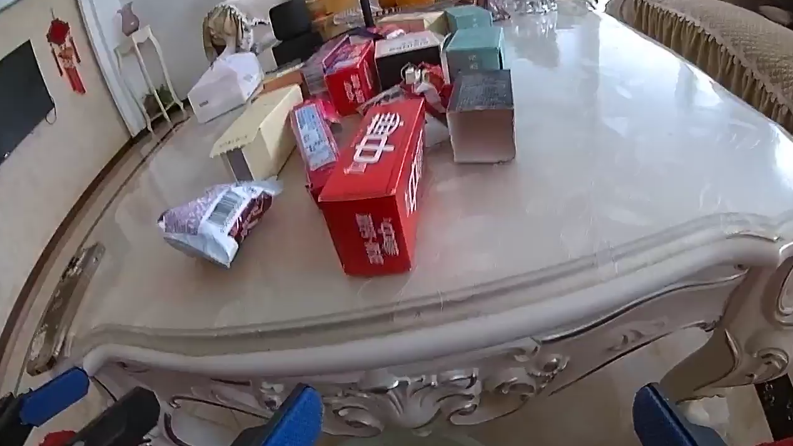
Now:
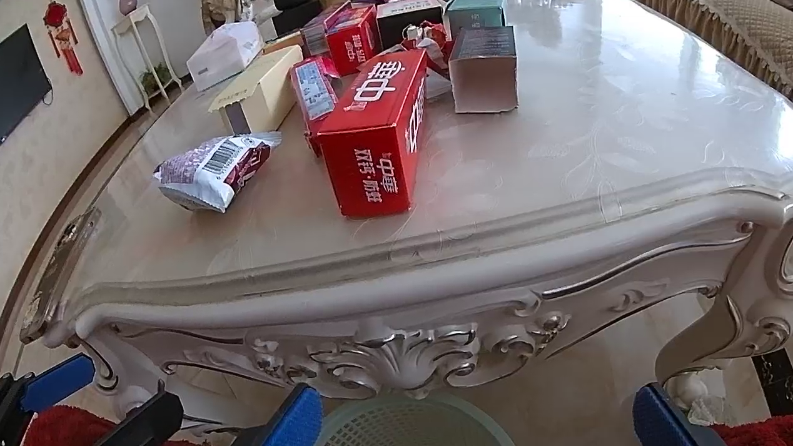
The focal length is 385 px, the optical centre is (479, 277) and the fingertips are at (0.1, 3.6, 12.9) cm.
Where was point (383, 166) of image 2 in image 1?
[384, 230]
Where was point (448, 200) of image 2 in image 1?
[448, 259]
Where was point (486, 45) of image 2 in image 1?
[484, 95]
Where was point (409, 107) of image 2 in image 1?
[408, 166]
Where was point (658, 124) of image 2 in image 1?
[655, 169]
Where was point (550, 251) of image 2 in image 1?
[548, 308]
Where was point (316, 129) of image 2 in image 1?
[317, 184]
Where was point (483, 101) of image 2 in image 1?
[482, 150]
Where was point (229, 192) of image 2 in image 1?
[234, 246]
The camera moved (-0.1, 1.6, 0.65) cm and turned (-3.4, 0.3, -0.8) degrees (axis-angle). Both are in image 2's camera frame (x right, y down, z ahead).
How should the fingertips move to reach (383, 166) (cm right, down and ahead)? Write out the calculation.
In image 1: (384, 230)
Lens distortion: too large to triangulate
Depth by eye ≈ 15.1 cm
Right of the camera ≈ -4.0 cm
Down from the camera ≈ -4.6 cm
From the fingertips = (right, down, depth) - fingertips = (-4.0, -4.6, 15.1) - (0.1, 3.6, 12.9) = (-4.1, -8.2, 2.2) cm
Is that point where the fingertips would close? no
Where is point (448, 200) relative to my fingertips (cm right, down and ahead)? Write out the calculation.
In image 1: (448, 259)
Lens distortion: small
Without the rotation = (448, 259) rotated by (3.4, -0.3, 0.8) degrees = (446, 236)
Disparity in y = 236 - 200 = 36 px
Pixels from centre = 236 - 277 = -41 px
Depth = (focal length · move down - pixels from centre · move ahead) / disparity = (385 · 1.6 - (-41) · 0.65) / 36 = (616 - (-26.65)) / 36 = 642.65 / 36 = 17.9 cm
Right of the camera = (x - centre x) · depth / focal length = (448 - 479) · 17.9 / 385 = -1.4 cm
Down from the camera = (y - centre y) · depth / focal length = (200 - 277) · 17.9 / 385 = -3.6 cm
From the fingertips = (right, down, depth) - fingertips = (-1.4, -3.6, 17.9) - (0.1, 3.6, 12.9) = (-1.5, -7.2, 5.0) cm
Is that point where the fingertips would close? no
